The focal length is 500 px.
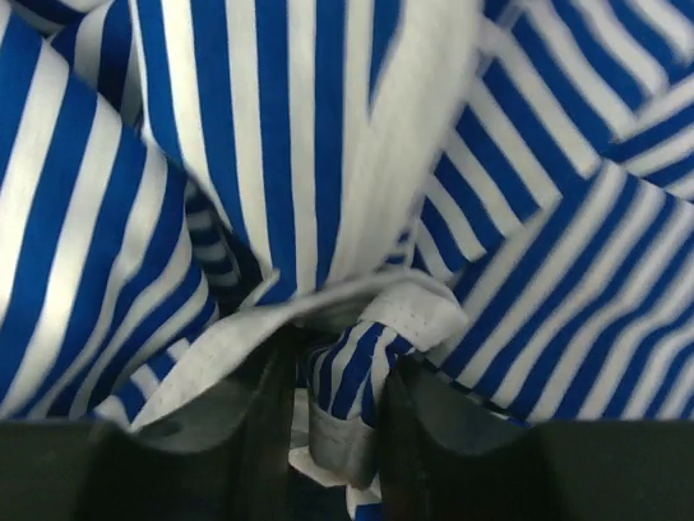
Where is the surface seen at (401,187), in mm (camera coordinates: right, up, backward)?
(11, 15, -103)

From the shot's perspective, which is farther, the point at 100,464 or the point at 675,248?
the point at 675,248

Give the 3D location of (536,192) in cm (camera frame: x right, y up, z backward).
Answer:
(4.1, 1.5, -11.0)

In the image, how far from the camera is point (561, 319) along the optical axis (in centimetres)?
12.7

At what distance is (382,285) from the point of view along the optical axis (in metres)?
0.11

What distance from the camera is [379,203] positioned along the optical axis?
0.10 m

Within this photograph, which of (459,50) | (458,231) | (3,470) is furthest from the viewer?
(458,231)

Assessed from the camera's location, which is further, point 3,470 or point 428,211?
point 428,211

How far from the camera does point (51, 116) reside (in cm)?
10.0

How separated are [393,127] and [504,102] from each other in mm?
27

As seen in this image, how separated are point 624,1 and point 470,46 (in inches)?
1.36

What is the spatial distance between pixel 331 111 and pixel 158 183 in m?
0.04

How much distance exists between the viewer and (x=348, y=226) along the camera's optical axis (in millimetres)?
103

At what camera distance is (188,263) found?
0.12m

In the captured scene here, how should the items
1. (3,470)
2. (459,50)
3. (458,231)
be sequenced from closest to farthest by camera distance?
1. (3,470)
2. (459,50)
3. (458,231)

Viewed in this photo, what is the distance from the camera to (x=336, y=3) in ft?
0.29

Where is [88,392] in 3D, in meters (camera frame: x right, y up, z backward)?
(-0.062, -0.032, -0.118)

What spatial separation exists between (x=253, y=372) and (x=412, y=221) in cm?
4.7

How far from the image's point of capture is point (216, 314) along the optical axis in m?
0.12

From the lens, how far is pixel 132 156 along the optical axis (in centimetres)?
10.6

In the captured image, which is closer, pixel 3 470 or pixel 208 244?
pixel 3 470

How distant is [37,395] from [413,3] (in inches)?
4.45
